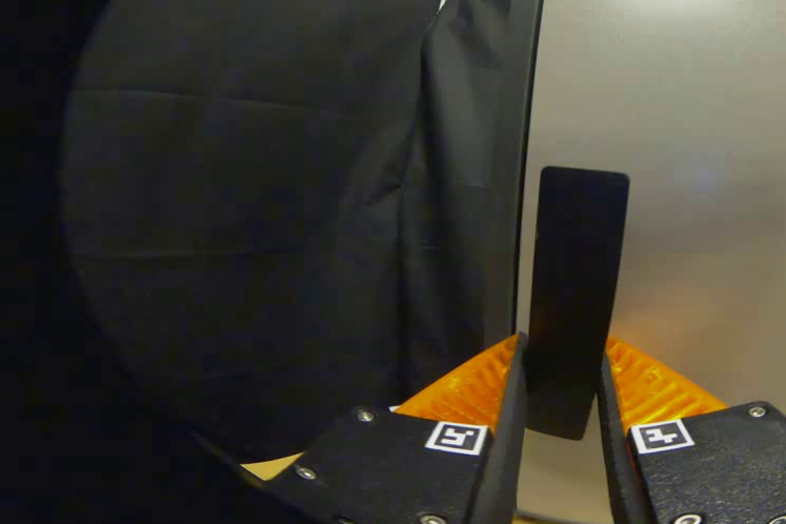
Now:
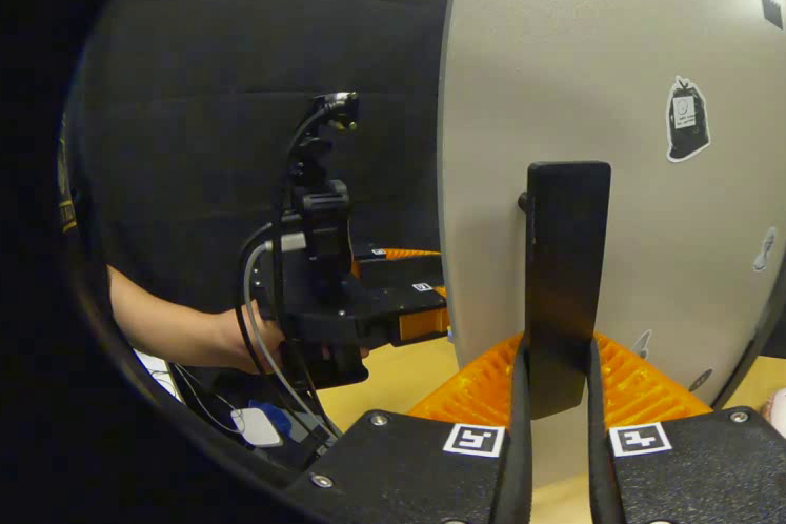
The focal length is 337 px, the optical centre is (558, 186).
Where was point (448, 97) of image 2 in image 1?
moved
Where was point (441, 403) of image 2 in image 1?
on the gripper
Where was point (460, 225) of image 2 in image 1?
moved
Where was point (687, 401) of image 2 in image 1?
on the gripper
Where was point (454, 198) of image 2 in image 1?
moved
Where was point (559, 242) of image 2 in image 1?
on the gripper
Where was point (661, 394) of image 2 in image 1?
on the gripper
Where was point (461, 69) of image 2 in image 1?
moved
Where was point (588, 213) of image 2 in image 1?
on the gripper
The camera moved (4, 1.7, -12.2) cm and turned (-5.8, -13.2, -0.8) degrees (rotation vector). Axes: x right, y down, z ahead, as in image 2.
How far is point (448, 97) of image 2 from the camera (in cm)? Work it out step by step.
In image 1: it moved, so can't triangulate
Depth ≈ 10.0 cm
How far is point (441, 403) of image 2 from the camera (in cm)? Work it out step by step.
In image 1: it moves with the camera, so can't triangulate
Depth ≈ 7.2 cm
